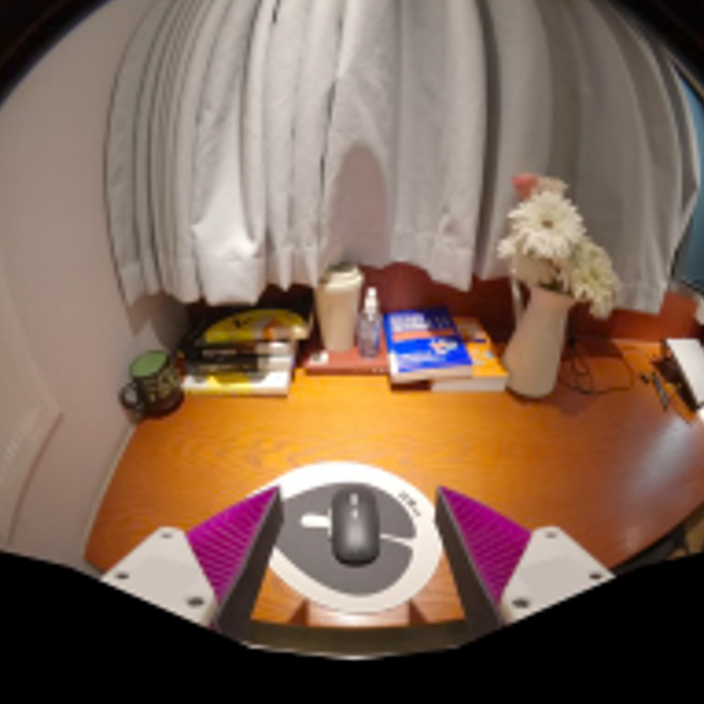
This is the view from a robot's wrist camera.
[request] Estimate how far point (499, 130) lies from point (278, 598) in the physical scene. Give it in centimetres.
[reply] 76.3
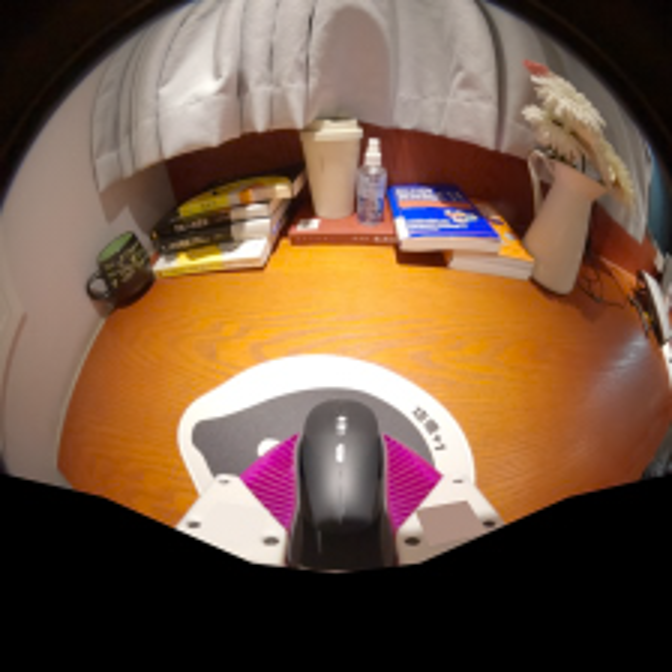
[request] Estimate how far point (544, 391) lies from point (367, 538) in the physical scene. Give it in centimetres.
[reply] 23.4
